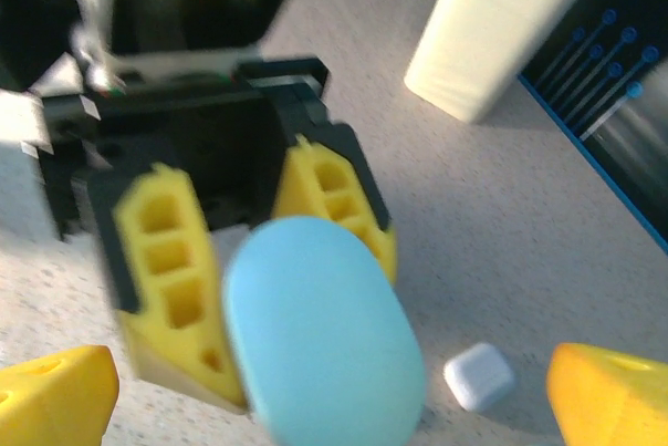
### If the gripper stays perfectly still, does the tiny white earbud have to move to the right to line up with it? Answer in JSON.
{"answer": false}

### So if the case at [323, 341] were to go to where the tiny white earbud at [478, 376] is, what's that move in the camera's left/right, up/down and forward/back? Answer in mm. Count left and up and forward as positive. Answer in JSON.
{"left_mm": -126, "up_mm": -109, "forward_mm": 257}

